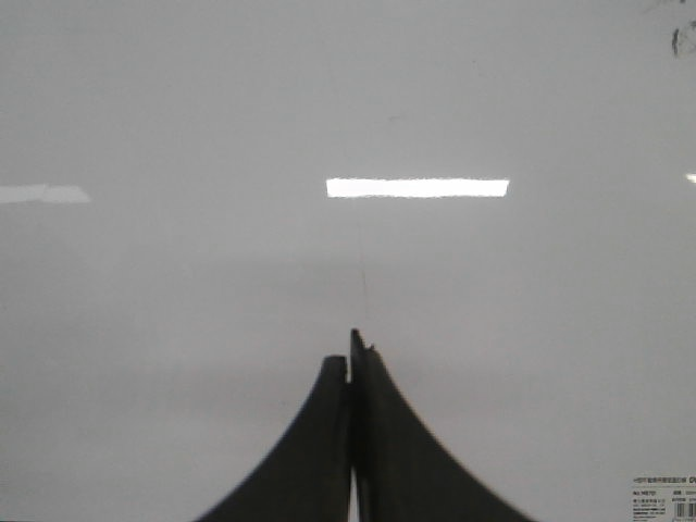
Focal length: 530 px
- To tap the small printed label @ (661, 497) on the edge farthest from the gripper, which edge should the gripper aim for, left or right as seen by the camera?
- right
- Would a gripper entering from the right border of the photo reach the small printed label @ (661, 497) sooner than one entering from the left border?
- yes
